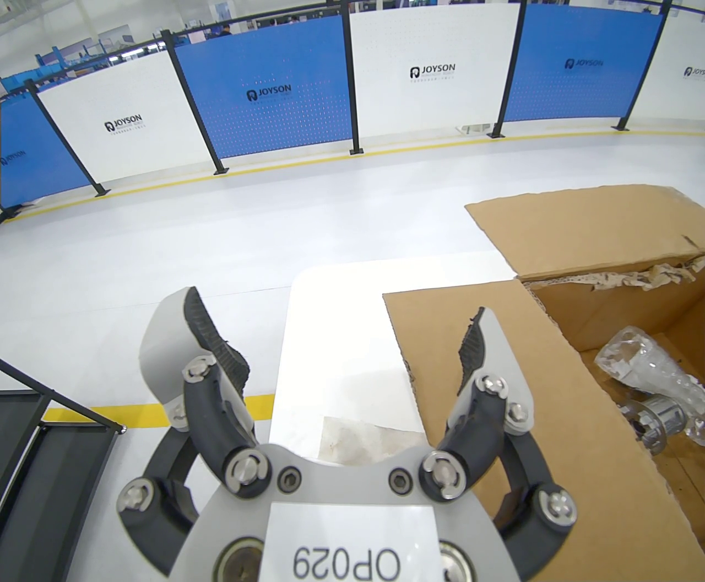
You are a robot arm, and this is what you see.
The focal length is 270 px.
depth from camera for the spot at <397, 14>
76.0 in
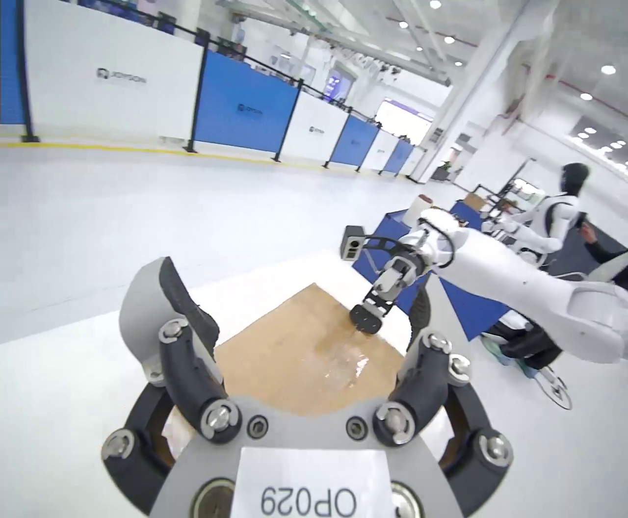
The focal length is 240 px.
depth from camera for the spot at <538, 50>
141.8 in
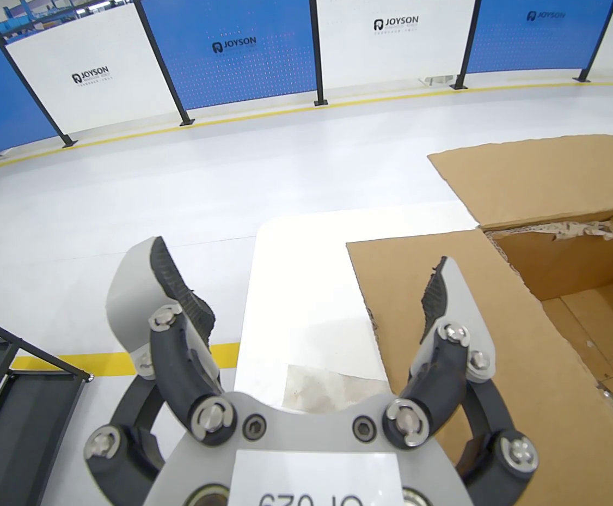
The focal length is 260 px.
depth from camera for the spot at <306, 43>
88.6 in
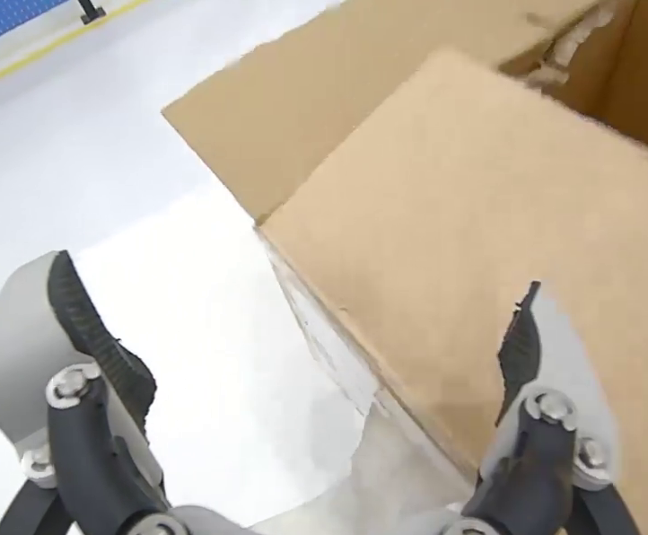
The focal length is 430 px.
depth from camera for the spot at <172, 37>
79.1 in
